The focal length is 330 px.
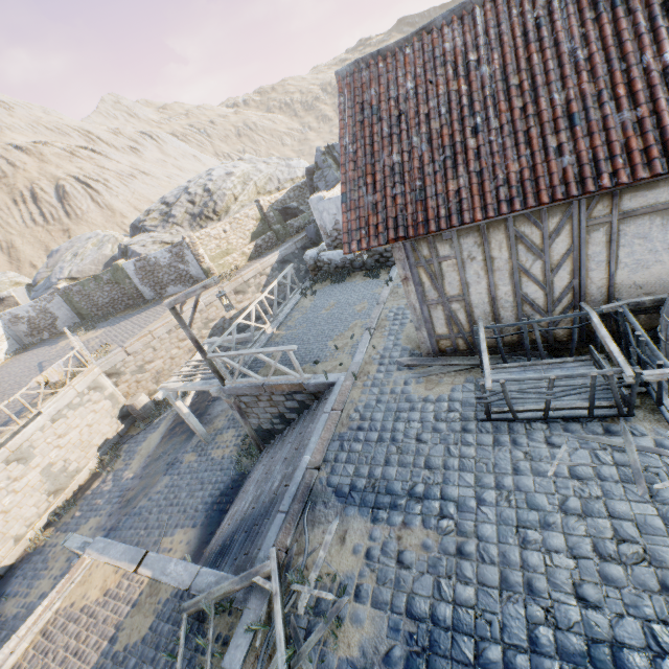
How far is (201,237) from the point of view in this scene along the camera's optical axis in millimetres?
21781

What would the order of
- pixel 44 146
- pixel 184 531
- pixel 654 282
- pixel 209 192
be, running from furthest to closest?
pixel 44 146 → pixel 209 192 → pixel 184 531 → pixel 654 282

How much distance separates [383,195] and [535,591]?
20.8 feet

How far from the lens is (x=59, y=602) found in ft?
19.4

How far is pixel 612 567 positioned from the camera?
3.70 m

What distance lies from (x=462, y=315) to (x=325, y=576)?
16.8ft

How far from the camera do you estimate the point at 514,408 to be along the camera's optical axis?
5617 millimetres

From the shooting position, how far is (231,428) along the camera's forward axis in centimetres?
1384

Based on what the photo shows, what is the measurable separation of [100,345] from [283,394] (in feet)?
46.8

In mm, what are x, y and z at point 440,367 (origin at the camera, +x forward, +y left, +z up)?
(7285, -2311, -717)

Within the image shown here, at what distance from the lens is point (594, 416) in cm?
507

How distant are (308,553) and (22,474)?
1398cm

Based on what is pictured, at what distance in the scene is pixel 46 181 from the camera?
4966cm

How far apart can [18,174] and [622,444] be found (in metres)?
73.3

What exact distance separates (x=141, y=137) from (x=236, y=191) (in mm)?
68358

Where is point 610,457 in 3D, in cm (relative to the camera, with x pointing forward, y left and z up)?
(462, -382, -170)

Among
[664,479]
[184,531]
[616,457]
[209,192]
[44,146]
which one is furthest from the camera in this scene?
[44,146]

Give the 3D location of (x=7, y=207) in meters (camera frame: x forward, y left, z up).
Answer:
(46.62, 45.53, 17.70)

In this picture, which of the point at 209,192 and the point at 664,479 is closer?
the point at 664,479

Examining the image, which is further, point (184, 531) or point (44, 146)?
point (44, 146)

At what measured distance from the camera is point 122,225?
47.2 meters

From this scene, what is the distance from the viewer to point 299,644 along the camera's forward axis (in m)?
4.13

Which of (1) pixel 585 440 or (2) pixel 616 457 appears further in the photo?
(1) pixel 585 440
